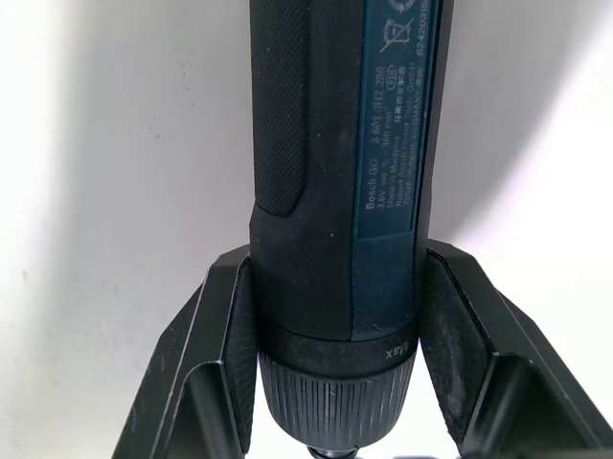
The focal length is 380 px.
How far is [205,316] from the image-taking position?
66mm

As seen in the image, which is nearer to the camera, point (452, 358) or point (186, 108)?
point (452, 358)

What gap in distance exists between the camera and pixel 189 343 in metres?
0.062

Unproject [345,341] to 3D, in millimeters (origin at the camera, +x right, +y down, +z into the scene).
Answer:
(8, 23, 74)

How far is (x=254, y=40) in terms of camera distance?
68 mm

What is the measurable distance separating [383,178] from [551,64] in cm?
6.4

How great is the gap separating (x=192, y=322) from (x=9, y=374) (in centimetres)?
15.4

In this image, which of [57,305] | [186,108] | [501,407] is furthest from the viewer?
[57,305]

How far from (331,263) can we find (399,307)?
0.059 feet

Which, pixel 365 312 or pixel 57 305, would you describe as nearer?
pixel 365 312

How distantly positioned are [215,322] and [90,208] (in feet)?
0.283

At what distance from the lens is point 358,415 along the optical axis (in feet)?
0.267

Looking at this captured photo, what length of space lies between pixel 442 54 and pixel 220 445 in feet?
0.257

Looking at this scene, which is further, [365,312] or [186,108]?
[186,108]

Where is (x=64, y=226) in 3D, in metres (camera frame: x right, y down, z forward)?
(-0.085, 0.000, 0.129)

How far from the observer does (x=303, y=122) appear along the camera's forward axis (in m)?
0.063

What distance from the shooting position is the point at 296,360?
79mm

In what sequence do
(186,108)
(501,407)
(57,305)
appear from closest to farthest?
(501,407) < (186,108) < (57,305)

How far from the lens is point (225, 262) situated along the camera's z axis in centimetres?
7.9

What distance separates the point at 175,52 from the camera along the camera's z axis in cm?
10.1

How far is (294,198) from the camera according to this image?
0.221 ft

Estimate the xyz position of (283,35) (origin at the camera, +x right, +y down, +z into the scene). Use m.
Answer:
(-0.004, -0.032, 0.061)

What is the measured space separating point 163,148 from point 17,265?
0.267ft
